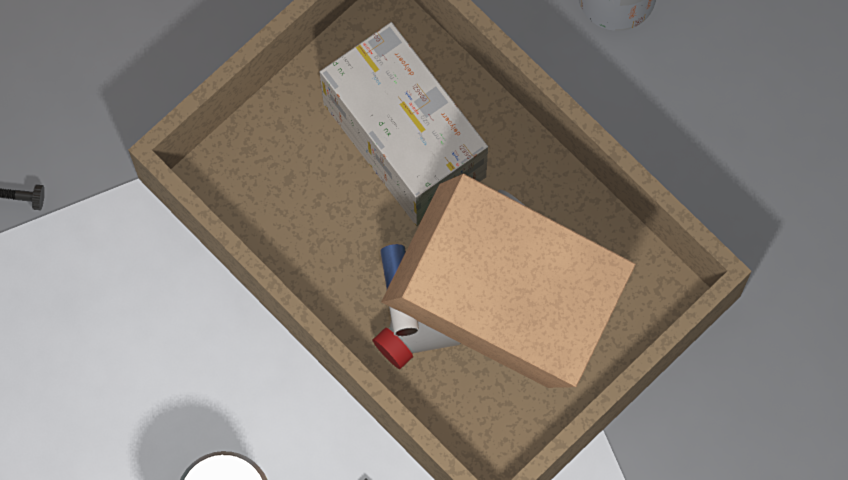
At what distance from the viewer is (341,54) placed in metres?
2.12

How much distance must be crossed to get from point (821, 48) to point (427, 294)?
0.42 meters

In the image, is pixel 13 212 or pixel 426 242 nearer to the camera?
pixel 426 242

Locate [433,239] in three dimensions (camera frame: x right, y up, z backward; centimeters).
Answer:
(0.7, 0.0, -190.7)

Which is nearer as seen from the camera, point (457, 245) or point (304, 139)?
point (457, 245)

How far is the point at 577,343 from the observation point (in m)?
1.92

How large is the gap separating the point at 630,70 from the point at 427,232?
0.878 ft

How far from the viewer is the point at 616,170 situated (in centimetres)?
203.3

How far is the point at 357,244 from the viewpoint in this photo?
81.82 inches

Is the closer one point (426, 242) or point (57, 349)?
point (426, 242)

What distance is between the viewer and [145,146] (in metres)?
2.02

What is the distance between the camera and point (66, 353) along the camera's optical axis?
2060mm

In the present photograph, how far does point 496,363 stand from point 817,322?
0.24 metres

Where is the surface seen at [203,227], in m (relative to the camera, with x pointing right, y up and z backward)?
(-0.160, 0.009, -2.013)

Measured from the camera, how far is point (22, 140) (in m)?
2.11

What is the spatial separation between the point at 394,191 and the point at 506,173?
0.289ft

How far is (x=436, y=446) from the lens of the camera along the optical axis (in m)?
1.96
